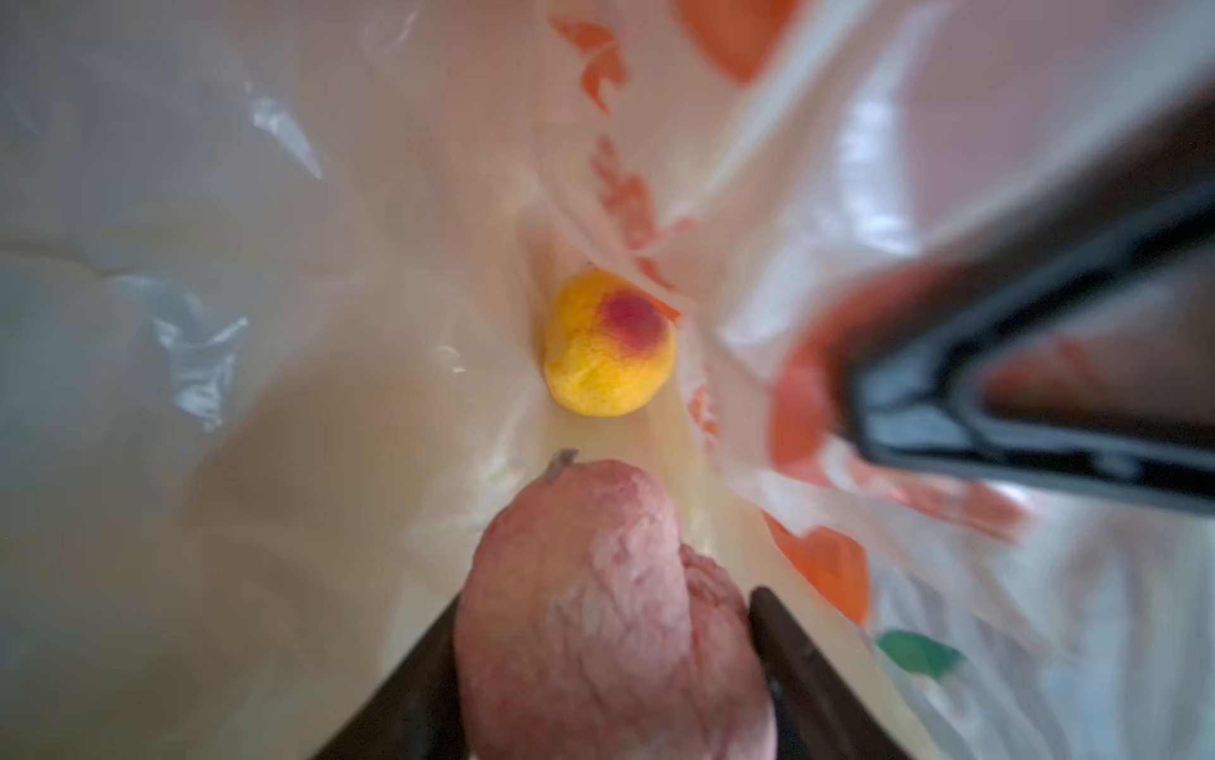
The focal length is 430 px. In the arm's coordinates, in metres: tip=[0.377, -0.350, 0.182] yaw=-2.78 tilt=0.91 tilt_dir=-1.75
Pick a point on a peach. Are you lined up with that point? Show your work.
Peach: at (611, 611)
Spot straight below the gripper: (615, 608)
Error right in the image ≈ -0.016 m
Error up in the image ≈ 0.006 m
Image right, in the arm's axes = (cos(yaw), sin(yaw)) = (cos(-2.78), sin(-2.78)) = (-0.935, -0.354)
Image up, in the arm's axes = (-sin(yaw), cos(yaw)) = (0.354, -0.935)
Move = error right · image right + error up · image up = -0.016 · (-0.935, -0.354) + 0.006 · (0.354, -0.935) = (0.017, 0.000) m
Target = tip + move = (0.377, -0.350) + (0.017, 0.000) = (0.394, -0.350) m
Distance to move = √(0.017² + 0.000²) = 0.017 m
Lined up (within 0.02 m)? 0.017 < 0.02, so yes
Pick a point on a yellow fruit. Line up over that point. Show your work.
Yellow fruit: at (608, 348)
Spot straight below the gripper: (615, 608)
Error right in the image ≈ 0.044 m
Error up in the image ≈ 0.086 m
Image right, in the arm's axes = (cos(yaw), sin(yaw)) = (cos(-2.78), sin(-2.78)) = (-0.935, -0.354)
Image up, in the arm's axes = (-sin(yaw), cos(yaw)) = (0.354, -0.935)
Move = error right · image right + error up · image up = 0.044 · (-0.935, -0.354) + 0.086 · (0.354, -0.935) = (-0.011, -0.096) m
Target = tip + move = (0.377, -0.350) + (-0.011, -0.096) = (0.366, -0.446) m
Distance to move = √((-0.011)² + (-0.096)²) = 0.097 m
Lined up before the move (within 0.02 m)? 0.097 ≥ 0.02, so no
